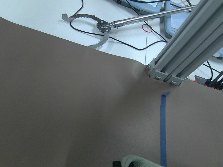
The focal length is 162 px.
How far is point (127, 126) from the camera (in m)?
0.249
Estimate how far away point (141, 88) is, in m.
0.294
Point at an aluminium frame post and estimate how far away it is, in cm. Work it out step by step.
Location: (177, 45)
Endpoints: (177, 31), (210, 57)
Size in pixels = sqrt((210 - 177)^2 + (57 - 31)^2) = 42 px
Actual size ≈ 6.6 cm
Depth = focal length * actual size / size in pixels = 162 * 6.6 / 42 = 25.5 cm
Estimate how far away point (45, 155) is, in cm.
19.9
